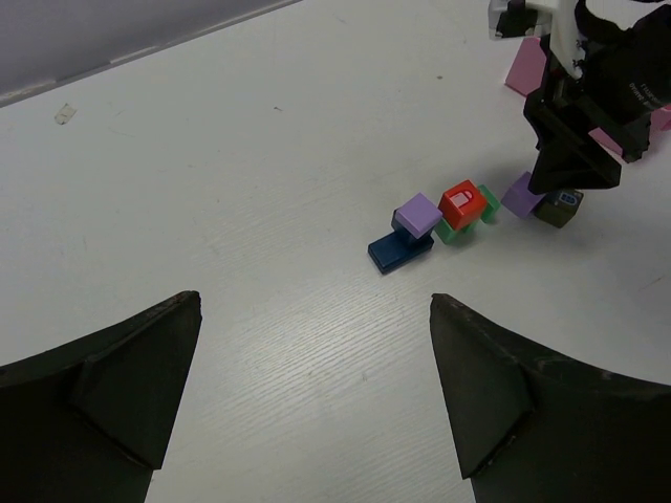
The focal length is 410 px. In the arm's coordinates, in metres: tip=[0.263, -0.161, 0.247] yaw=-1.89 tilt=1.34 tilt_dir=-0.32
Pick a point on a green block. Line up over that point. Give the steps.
Green block: at (493, 203)
Spot straight below the gripper: (322, 391)
Offset right in the image: about 0.166 m
Offset up in the image: about 0.172 m
Image right, in the arm's axes = (cos(yaw), sin(yaw)) = (cos(-1.89), sin(-1.89)) = (-0.314, -0.949)
Image up, in the arm's axes = (-sin(yaw), cos(yaw)) = (0.949, -0.314)
Move = offset right * image right + offset up * image up = 0.166 * (-0.314, -0.949) + 0.172 * (0.949, -0.314) = (0.111, -0.212) m
Target = tip + move = (0.263, -0.161) + (0.111, -0.212) = (0.374, -0.373) m
Length of the move = sqrt(0.111^2 + (-0.212)^2) = 0.239 m
Lined up before moving (within 0.02 m)? 0.239 >= 0.02, so no
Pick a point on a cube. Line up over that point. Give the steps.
Cube: at (390, 254)
Spot straight below the gripper: (322, 391)
Offset right in the image: about 0.065 m
Offset up in the image: about 0.127 m
Image right, in the arm's axes = (cos(yaw), sin(yaw)) = (cos(-1.89), sin(-1.89)) = (-0.314, -0.949)
Image up, in the arm's axes = (-sin(yaw), cos(yaw)) = (0.949, -0.314)
Move = offset right * image right + offset up * image up = 0.065 * (-0.314, -0.949) + 0.127 * (0.949, -0.314) = (0.100, -0.102) m
Target = tip + move = (0.263, -0.161) + (0.100, -0.102) = (0.363, -0.263) m
Length of the move = sqrt(0.100^2 + (-0.102)^2) = 0.143 m
Lined up before moving (within 0.02 m)? 0.143 >= 0.02, so no
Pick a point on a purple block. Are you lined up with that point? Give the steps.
Purple block: at (417, 215)
Spot straight below the gripper: (322, 391)
Offset right in the image: about 0.084 m
Offset up in the image: about 0.142 m
Image right, in the arm's axes = (cos(yaw), sin(yaw)) = (cos(-1.89), sin(-1.89)) = (-0.314, -0.949)
Image up, in the arm's axes = (-sin(yaw), cos(yaw)) = (0.949, -0.314)
Move = offset right * image right + offset up * image up = 0.084 * (-0.314, -0.949) + 0.142 * (0.949, -0.314) = (0.108, -0.124) m
Target = tip + move = (0.263, -0.161) + (0.108, -0.124) = (0.371, -0.285) m
Length of the move = sqrt(0.108^2 + (-0.124)^2) = 0.164 m
Lined up (within 0.02 m)? 0.164 >= 0.02, so no
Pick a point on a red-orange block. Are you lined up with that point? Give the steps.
Red-orange block: at (462, 204)
Spot straight below the gripper: (322, 391)
Offset right in the image: about 0.125 m
Offset up in the image: about 0.152 m
Image right, in the arm's axes = (cos(yaw), sin(yaw)) = (cos(-1.89), sin(-1.89)) = (-0.314, -0.949)
Image up, in the arm's axes = (-sin(yaw), cos(yaw)) = (0.949, -0.314)
Move = offset right * image right + offset up * image up = 0.125 * (-0.314, -0.949) + 0.152 * (0.949, -0.314) = (0.105, -0.166) m
Target = tip + move = (0.263, -0.161) + (0.105, -0.166) = (0.368, -0.327) m
Length of the move = sqrt(0.105^2 + (-0.166)^2) = 0.196 m
Lined up (within 0.02 m)? 0.196 >= 0.02, so no
